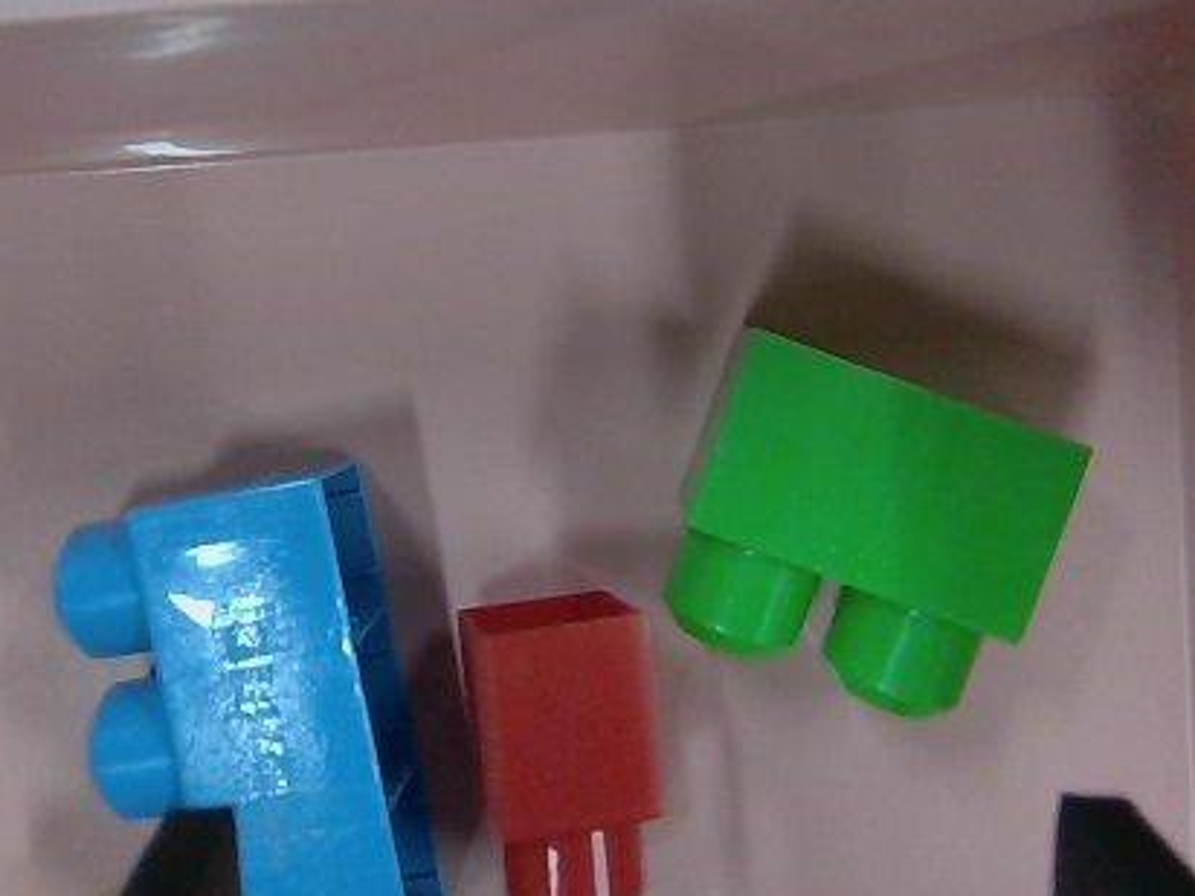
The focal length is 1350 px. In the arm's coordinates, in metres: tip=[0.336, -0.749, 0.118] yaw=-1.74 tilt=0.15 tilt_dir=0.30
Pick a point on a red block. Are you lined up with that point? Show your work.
Red block: pixel (564, 749)
Spot straight below the gripper: (640, 679)
Gap right in the picture ≈ -0.014 m
Gap up in the picture ≈ -0.013 m
Picture right, in the arm's axes = (cos(yaw), sin(yaw)) = (cos(-1.74), sin(-1.74)) = (-0.168, -0.986)
Picture up, in the arm's axes = (-sin(yaw), cos(yaw)) = (0.986, -0.168)
Move = gap right × picture right + gap up × picture up = -0.014 × (-0.168, -0.986) + (-0.013) × (0.986, -0.168) = (-0.010, 0.016) m
New position = tip + move = (0.336, -0.749) + (-0.010, 0.016) = (0.326, -0.733) m
Distance to move = √((-0.010)² + 0.016²) = 0.019 m
Lined up (within 0.02 m)? 0.019 < 0.02, so yes
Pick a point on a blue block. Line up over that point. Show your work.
Blue block: pixel (279, 743)
Spot straight below the gripper: (640, 679)
Gap right in the picture ≈ -0.066 m
Gap up in the picture ≈ -0.011 m
Picture right, in the arm's axes = (cos(yaw), sin(yaw)) = (cos(-1.74), sin(-1.74)) = (-0.168, -0.986)
Picture up, in the arm's axes = (-sin(yaw), cos(yaw)) = (0.986, -0.168)
Move = gap right × picture right + gap up × picture up = -0.066 × (-0.168, -0.986) + (-0.011) × (0.986, -0.168) = (0.000, 0.067) m
New position = tip + move = (0.336, -0.749) + (0.000, 0.067) = (0.336, -0.682) m
Distance to move = √(0.000² + 0.067²) = 0.067 m
Lined up before moving (within 0.02 m)? 0.067 ≥ 0.02, so no
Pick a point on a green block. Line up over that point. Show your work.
Green block: pixel (880, 517)
Spot straight below the gripper: (640, 679)
Gap right in the picture ≈ 0.043 m
Gap up in the picture ≈ 0.029 m
Picture right, in the arm's axes = (cos(yaw), sin(yaw)) = (cos(-1.74), sin(-1.74)) = (-0.168, -0.986)
Picture up, in the arm's axes = (-sin(yaw), cos(yaw)) = (0.986, -0.168)
Move = gap right × picture right + gap up × picture up = 0.043 × (-0.168, -0.986) + 0.029 × (0.986, -0.168) = (0.021, -0.047) m
New position = tip + move = (0.336, -0.749) + (0.021, -0.047) = (0.357, -0.796) m
Distance to move = √(0.021² + (-0.047)²) = 0.051 m
Lined up before moving (within 0.02 m)? 0.051 ≥ 0.02, so no
